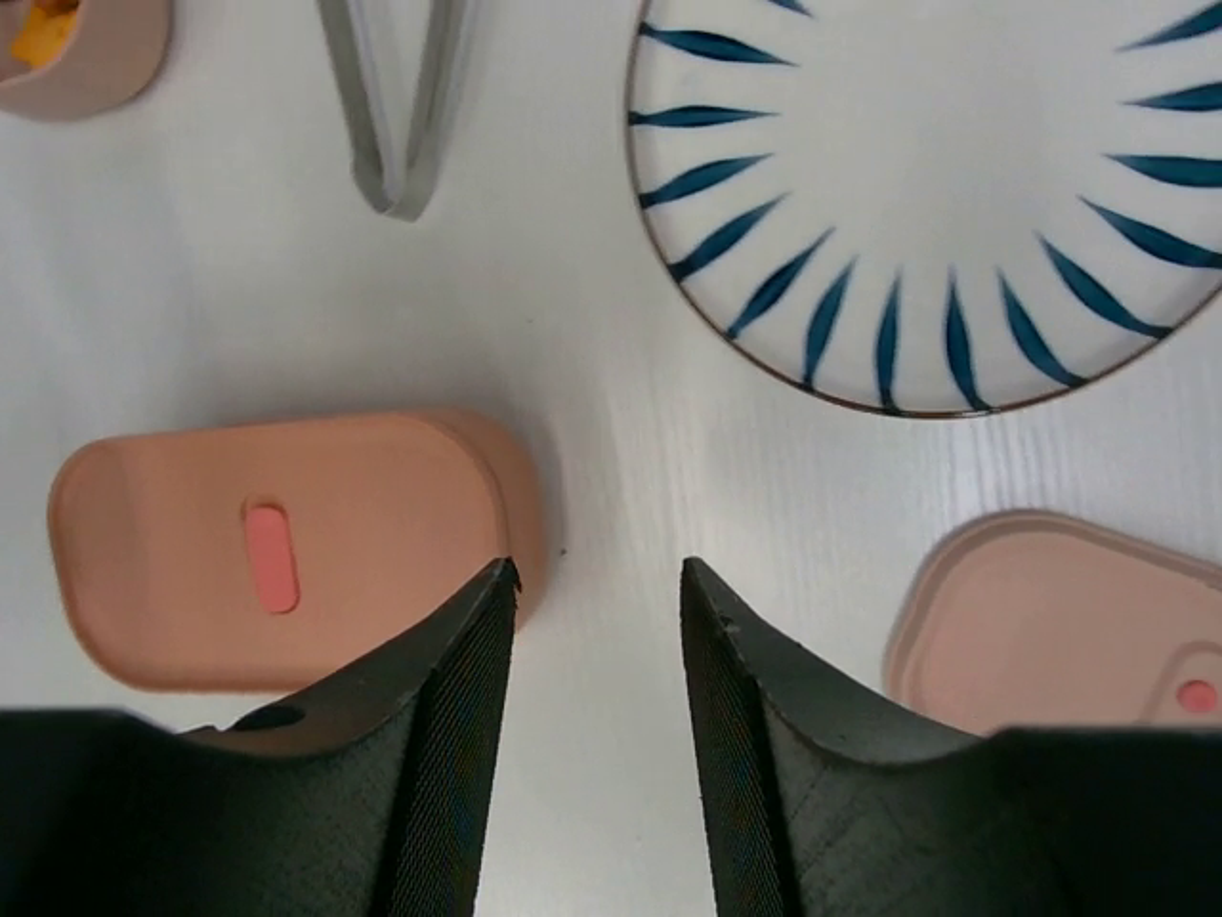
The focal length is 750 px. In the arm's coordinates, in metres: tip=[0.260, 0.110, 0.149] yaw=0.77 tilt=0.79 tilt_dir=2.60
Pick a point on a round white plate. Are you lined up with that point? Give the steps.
Round white plate: at (930, 205)
Where the gripper would land if it went straight down: (688, 479)
Gap right in the image ≈ 0.081 m
Gap up in the image ≈ 0.096 m
Image right, in the arm's axes = (cos(yaw), sin(yaw)) = (cos(0.77), sin(0.77)) = (0.718, 0.696)
Image up, in the arm's axes = (-sin(yaw), cos(yaw)) = (-0.696, 0.718)
Move = gap right × image right + gap up × image up = 0.081 × (0.718, 0.696) + 0.096 × (-0.696, 0.718) = (-0.009, 0.125) m
New position = tip + move = (0.260, 0.110) + (-0.009, 0.125) = (0.251, 0.235) m
Distance to move = √((-0.009)² + 0.125²) = 0.125 m
Lined up (within 0.02 m)? 0.125 ≥ 0.02, so no
